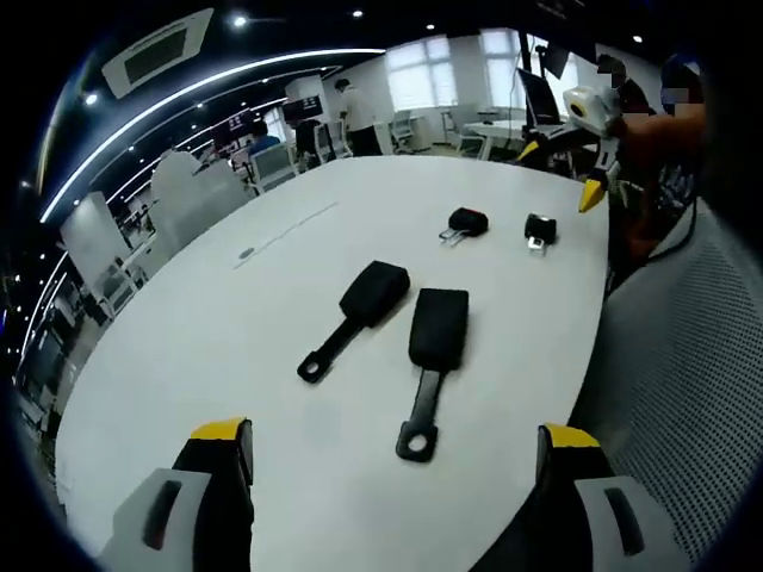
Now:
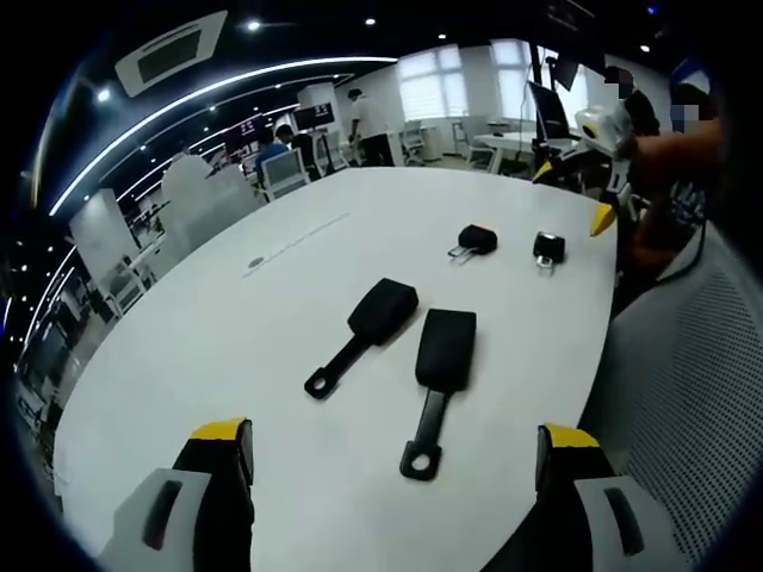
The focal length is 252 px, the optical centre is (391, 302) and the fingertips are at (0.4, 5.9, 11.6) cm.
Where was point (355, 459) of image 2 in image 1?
[350, 442]
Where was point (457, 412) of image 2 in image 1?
[452, 391]
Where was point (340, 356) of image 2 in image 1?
[332, 339]
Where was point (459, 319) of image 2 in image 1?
[451, 298]
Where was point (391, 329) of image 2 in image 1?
[384, 310]
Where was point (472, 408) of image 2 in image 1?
[467, 387]
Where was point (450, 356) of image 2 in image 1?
[443, 336]
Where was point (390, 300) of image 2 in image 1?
[382, 282]
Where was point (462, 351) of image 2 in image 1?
[455, 330]
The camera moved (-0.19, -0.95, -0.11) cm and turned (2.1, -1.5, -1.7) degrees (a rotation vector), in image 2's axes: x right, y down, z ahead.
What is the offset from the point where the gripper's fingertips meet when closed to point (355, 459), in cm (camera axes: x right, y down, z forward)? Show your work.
Same point in image 1: (350, 442)
Lens distortion: too large to triangulate
Depth by eye ≈ 17.2 cm
Right of the camera ≈ -2.9 cm
Down from the camera ≈ 12.5 cm
From the fingertips = (right, down, depth) - fingertips = (-2.9, 12.5, 17.2) - (0.4, 5.9, 11.6) = (-3.3, 6.6, 5.6) cm
Between the fingers? no
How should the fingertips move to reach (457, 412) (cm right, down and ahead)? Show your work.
Same point in image 1: (452, 391)
Lens distortion: small
Corrected for the turn = (452, 391) rotated by (-2.1, 1.5, 1.7) degrees = (457, 404)
Shift in y = 404 - 412 = -8 px, too small to triangulate
Depth by eye ≈ 18.8 cm
Right of the camera ≈ 5.4 cm
Down from the camera ≈ 9.1 cm
From the fingertips = (right, down, depth) - fingertips = (5.4, 9.1, 18.8) - (0.4, 5.9, 11.6) = (5.0, 3.2, 7.2) cm
Between the fingers? no
